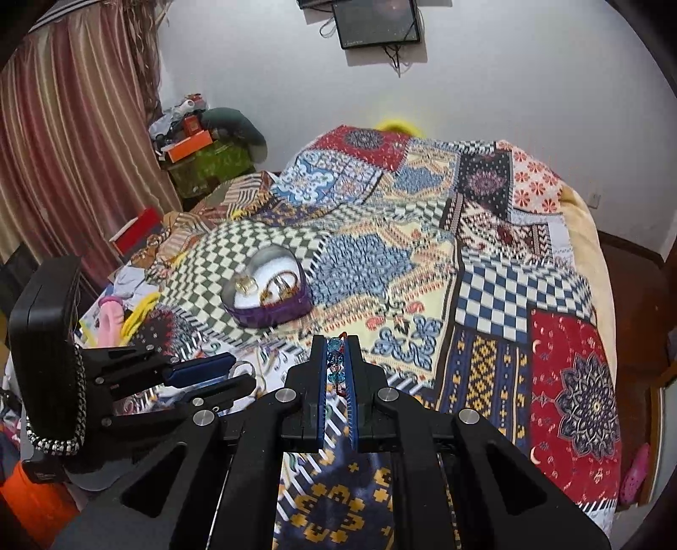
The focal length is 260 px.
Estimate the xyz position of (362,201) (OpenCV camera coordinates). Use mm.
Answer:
(65, -157, 509)

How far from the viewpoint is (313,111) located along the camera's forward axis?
4.252 ft

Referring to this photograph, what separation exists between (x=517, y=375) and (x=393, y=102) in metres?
1.370

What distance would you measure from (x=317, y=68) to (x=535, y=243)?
1.369 m

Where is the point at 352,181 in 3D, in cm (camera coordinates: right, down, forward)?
(5.0, -21.8, 55.5)

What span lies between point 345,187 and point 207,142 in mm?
1233

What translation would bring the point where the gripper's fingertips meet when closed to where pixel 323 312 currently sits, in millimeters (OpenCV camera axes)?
(-8, -5, 120)

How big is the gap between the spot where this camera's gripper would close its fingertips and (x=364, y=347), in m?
0.081

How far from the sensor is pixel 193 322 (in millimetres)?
287

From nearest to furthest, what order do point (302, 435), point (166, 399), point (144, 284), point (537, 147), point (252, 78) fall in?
1. point (302, 435)
2. point (166, 399)
3. point (144, 284)
4. point (537, 147)
5. point (252, 78)

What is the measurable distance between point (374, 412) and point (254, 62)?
180.1cm

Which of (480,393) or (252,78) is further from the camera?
(252,78)

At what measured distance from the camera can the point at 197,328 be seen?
0.932 feet

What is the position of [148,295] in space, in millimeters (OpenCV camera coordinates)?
(-510, 45, 608)

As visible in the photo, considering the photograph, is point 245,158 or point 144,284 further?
point 245,158

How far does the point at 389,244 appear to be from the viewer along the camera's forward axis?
32.4 centimetres

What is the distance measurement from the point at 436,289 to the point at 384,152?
0.512 metres

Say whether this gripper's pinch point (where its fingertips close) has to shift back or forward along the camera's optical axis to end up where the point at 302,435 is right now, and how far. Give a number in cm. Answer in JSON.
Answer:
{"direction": "back", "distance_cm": 6.4}

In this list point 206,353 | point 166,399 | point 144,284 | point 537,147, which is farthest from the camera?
point 537,147

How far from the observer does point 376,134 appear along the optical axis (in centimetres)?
66.7

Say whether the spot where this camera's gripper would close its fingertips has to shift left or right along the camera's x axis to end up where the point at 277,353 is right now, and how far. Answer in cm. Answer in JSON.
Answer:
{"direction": "left", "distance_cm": 4.6}

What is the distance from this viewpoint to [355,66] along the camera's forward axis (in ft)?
3.324

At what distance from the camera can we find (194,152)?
1.286 meters

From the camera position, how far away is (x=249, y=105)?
1391mm

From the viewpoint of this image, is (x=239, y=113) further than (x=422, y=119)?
Yes

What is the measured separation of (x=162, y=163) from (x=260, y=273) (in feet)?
5.566

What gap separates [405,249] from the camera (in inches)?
12.30
